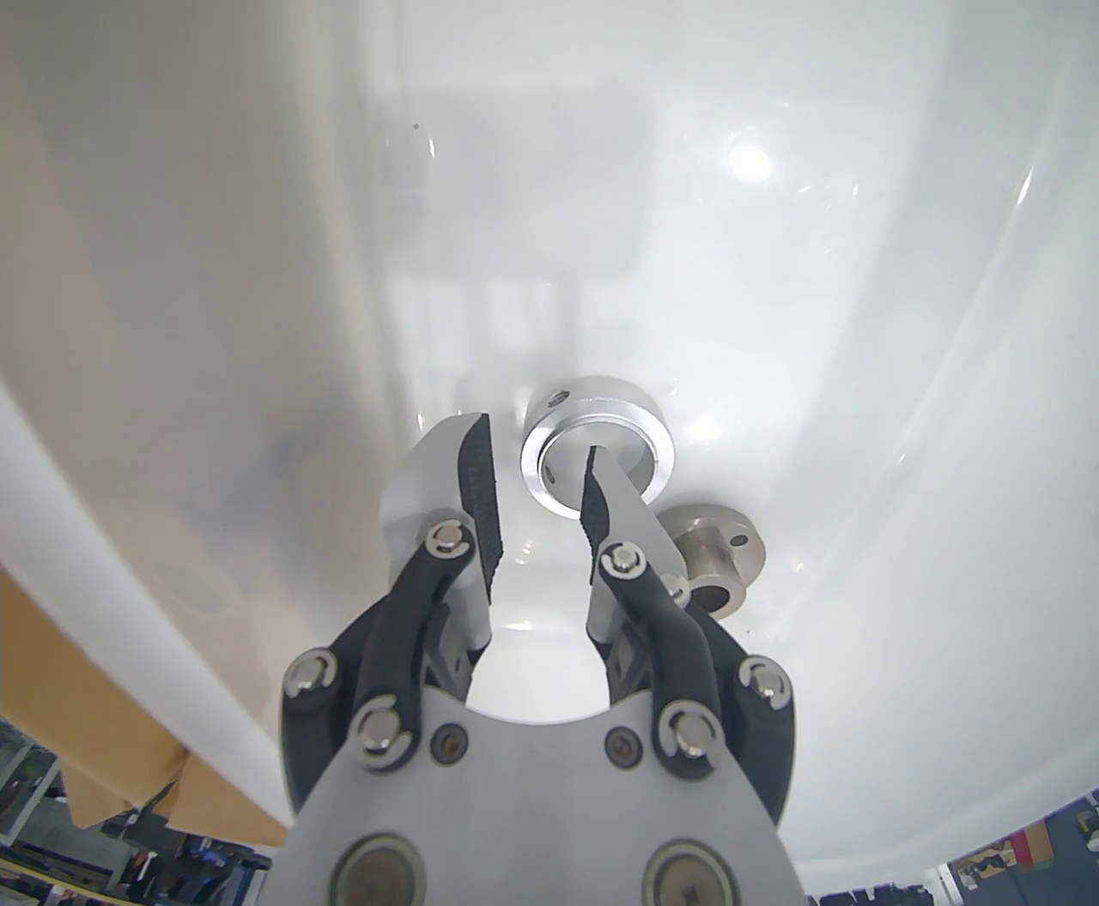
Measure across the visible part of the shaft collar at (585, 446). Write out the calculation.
True span ≈ 4.9 cm
Endpoints: (519, 463), (666, 427)
Span in the image = √((666 - 519)² + (463 - 427)²) = 151 px
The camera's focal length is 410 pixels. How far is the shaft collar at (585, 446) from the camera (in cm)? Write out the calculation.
Depth = focal length · true span / span in the image = 410 · 4.9 / 151 = 13.3 cm
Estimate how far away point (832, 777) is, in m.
0.16
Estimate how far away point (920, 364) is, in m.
0.12
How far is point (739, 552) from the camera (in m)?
0.16
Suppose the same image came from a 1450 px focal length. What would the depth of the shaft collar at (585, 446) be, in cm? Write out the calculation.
Depth = focal length · true span / span in the image = 1450 · 4.9 / 151 = 47.1 cm
